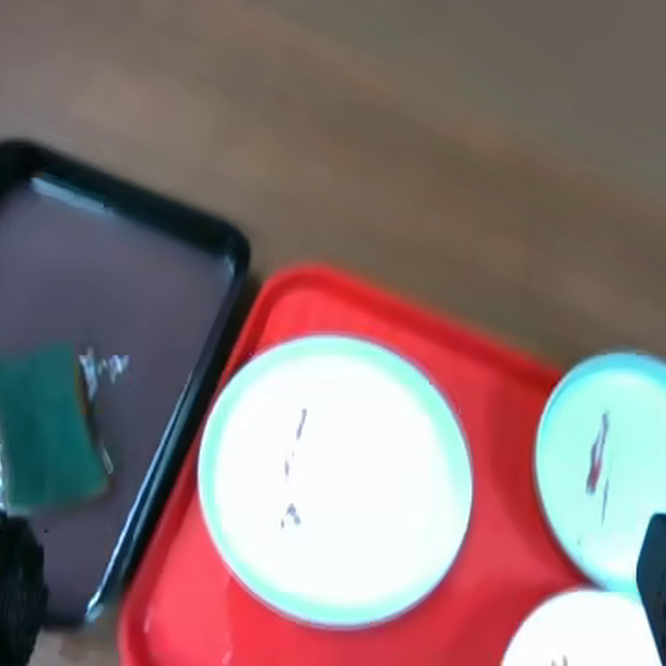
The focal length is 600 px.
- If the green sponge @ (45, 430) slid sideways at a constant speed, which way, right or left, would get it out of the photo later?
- right
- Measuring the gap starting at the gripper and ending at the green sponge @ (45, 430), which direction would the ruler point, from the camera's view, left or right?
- left
